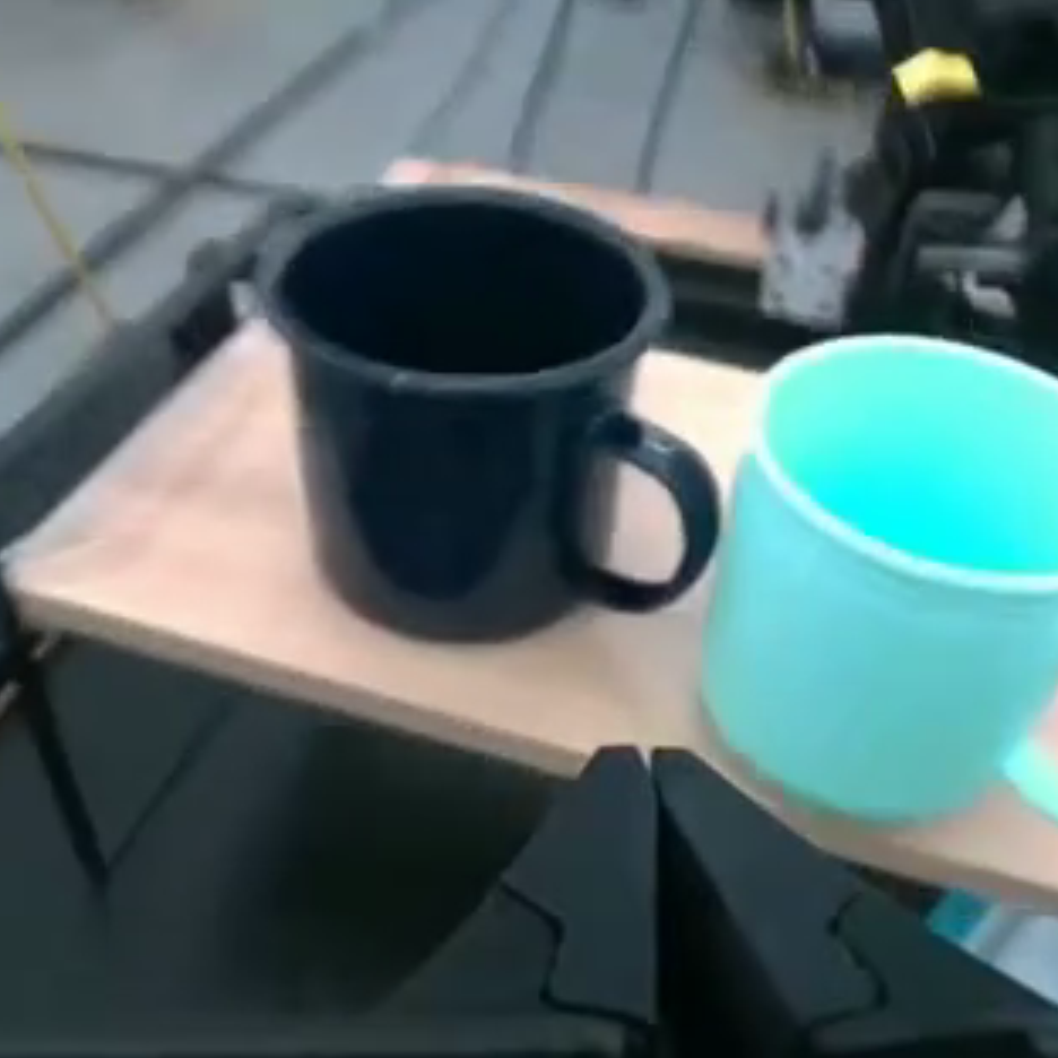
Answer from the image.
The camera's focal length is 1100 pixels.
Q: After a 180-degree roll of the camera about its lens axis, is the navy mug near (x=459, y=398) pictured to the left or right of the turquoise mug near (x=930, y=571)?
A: right
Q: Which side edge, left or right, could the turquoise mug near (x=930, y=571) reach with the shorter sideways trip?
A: right
